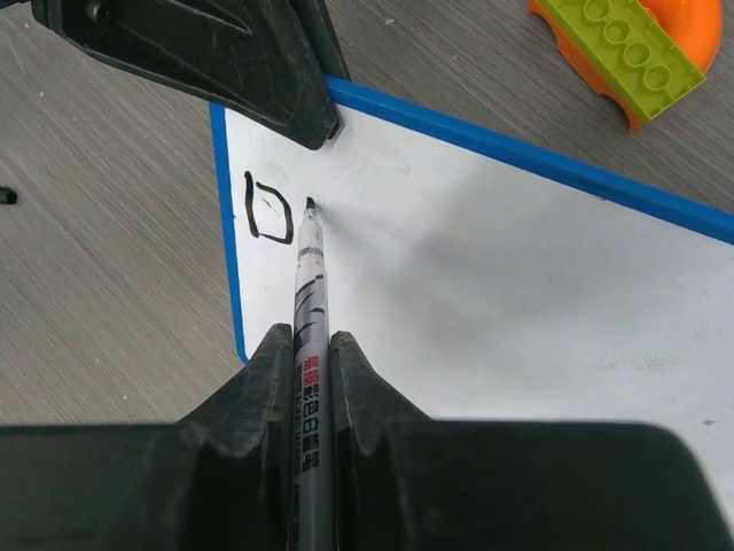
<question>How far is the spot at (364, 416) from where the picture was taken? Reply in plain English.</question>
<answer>In camera coordinates, the spot at (364, 416) has a depth of 8.3 cm.</answer>
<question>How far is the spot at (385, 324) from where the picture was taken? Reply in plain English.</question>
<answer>In camera coordinates, the spot at (385, 324) has a depth of 21.2 cm.</answer>
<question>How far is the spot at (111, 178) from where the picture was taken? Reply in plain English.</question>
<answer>In camera coordinates, the spot at (111, 178) has a depth of 35.1 cm.</answer>
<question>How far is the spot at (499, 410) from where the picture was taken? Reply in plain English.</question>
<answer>In camera coordinates, the spot at (499, 410) has a depth of 22.2 cm.</answer>
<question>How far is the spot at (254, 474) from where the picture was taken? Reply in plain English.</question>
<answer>In camera coordinates, the spot at (254, 474) has a depth of 6.0 cm.</answer>
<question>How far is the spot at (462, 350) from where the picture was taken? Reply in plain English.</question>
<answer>In camera coordinates, the spot at (462, 350) has a depth of 20.4 cm.</answer>
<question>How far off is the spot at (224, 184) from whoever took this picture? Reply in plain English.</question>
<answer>The spot at (224, 184) has a depth from the camera of 18.9 cm.</answer>
